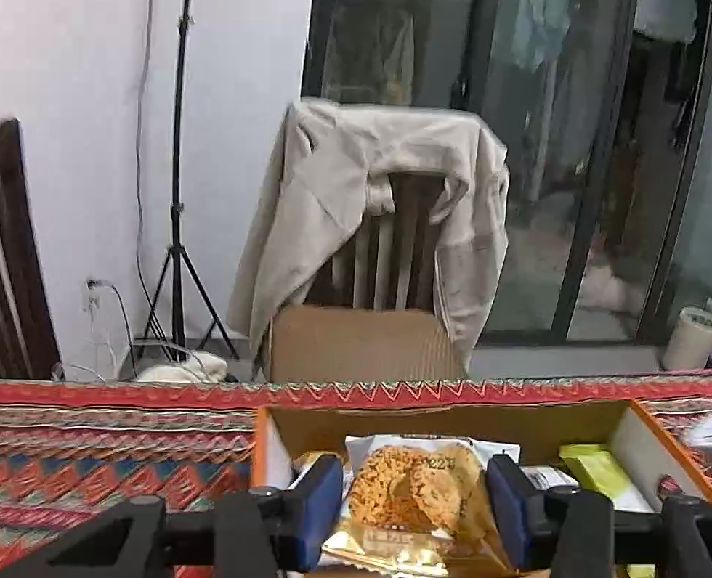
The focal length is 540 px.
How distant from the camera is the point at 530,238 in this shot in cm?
213.9

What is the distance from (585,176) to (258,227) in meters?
1.474

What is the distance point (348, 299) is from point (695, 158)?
1.753 m

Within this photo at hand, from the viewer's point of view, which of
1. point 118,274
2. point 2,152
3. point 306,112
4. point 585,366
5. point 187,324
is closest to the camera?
point 2,152

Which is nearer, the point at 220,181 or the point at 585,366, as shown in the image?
the point at 220,181

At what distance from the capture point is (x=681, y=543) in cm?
6.8

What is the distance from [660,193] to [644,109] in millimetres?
396

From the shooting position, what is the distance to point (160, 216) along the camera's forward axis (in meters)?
1.591

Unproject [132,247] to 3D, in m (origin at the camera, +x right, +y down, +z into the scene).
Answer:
(-0.684, -0.135, 1.560)

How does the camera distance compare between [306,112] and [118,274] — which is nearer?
[306,112]

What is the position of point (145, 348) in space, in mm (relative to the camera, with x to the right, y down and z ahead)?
(-719, 188, 1744)

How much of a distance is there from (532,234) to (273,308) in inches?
53.90

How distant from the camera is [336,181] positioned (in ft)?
3.606

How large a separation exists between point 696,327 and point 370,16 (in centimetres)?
176.0

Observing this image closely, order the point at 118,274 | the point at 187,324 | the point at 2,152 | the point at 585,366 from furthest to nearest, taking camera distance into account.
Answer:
the point at 585,366 > the point at 187,324 > the point at 118,274 > the point at 2,152

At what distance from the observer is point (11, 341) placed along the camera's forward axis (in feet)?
2.678

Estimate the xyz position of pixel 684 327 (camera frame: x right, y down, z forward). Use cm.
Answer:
(136.3, 14.3, 196.8)

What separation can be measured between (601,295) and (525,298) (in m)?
0.530

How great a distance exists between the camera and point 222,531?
0.274 feet

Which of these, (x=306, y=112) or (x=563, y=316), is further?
(x=563, y=316)

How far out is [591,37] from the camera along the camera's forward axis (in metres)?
1.827

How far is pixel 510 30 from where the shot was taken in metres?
1.818

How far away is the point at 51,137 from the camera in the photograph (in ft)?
3.246
